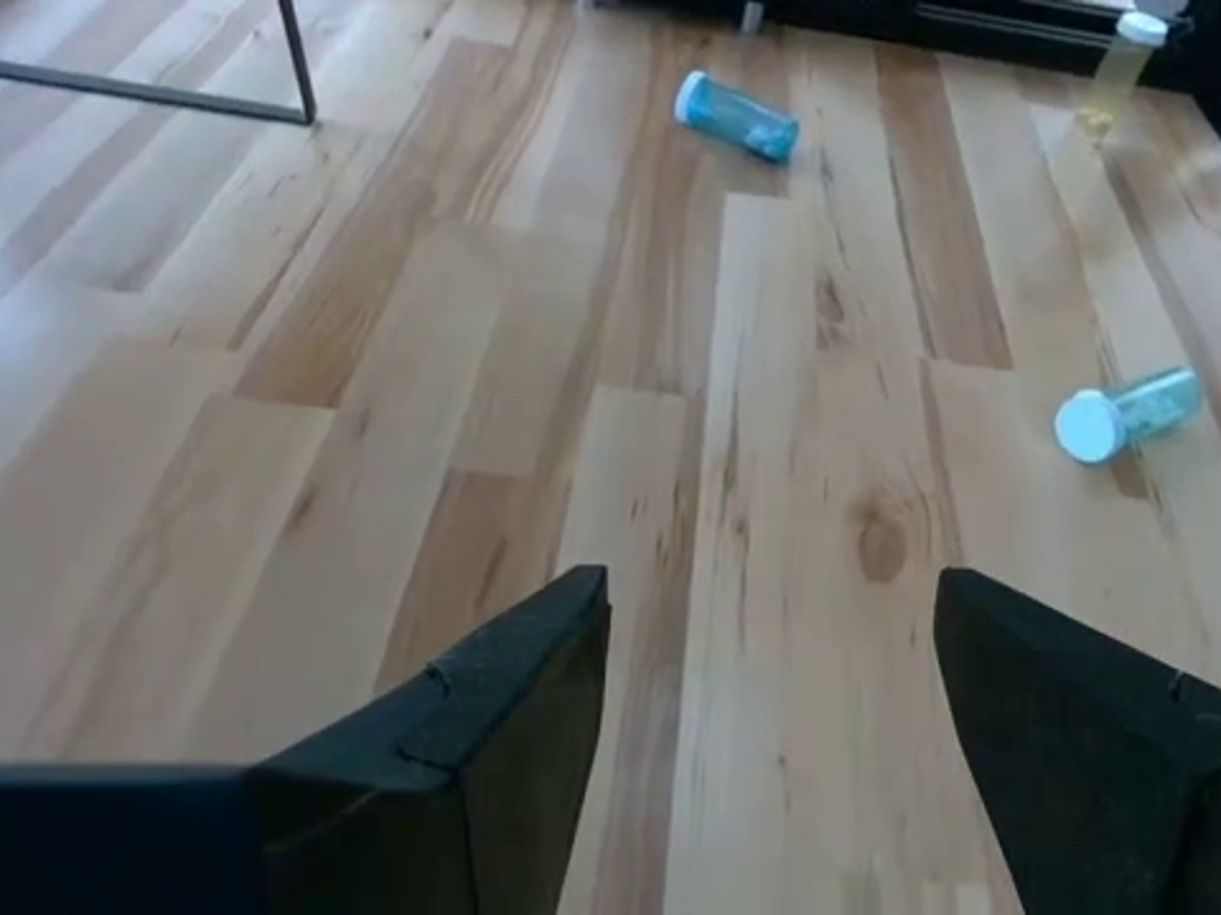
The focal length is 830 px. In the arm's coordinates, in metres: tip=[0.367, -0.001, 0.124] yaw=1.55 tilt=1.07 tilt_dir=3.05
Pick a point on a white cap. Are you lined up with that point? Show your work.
White cap: at (1089, 423)
Where the gripper would land, going straight down: (683, 884)
Offset right in the image ≈ 0.151 m
Offset up in the image ≈ 0.163 m
Image right, in the arm's axes = (cos(yaw), sin(yaw)) = (cos(1.55), sin(1.55)) = (0.021, 1.000)
Image up, in the arm's axes = (-sin(yaw), cos(yaw)) = (-1.000, 0.021)
Move = offset right × image right + offset up × image up = 0.151 × (0.021, 1.000) + 0.163 × (-1.000, 0.021) = (-0.160, 0.154) m
Goal = tip + move = (0.367, -0.001) + (-0.160, 0.154) = (0.207, 0.153) m
Length of the move = √((-0.160)² + 0.154²) = 0.222 m
Lined up (within 0.02 m)? 0.222 ≥ 0.02, so no
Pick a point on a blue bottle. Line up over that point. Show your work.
Blue bottle: at (716, 110)
Where the gripper would land, going straight down: (683, 884)
Offset right in the image ≈ 0.003 m
Offset up in the image ≈ 0.363 m
Image right, in the arm's axes = (cos(yaw), sin(yaw)) = (cos(1.55), sin(1.55)) = (0.021, 1.000)
Image up, in the arm's axes = (-sin(yaw), cos(yaw)) = (-1.000, 0.021)
Move = offset right × image right + offset up × image up = 0.003 × (0.021, 1.000) + 0.363 × (-1.000, 0.021) = (-0.363, 0.011) m
Goal = tip + move = (0.367, -0.001) + (-0.363, 0.011) = (0.004, 0.010) m
Length of the move = √((-0.363)² + 0.011²) = 0.363 m
Lined up before the move (within 0.02 m)? 0.363 ≥ 0.02, so no
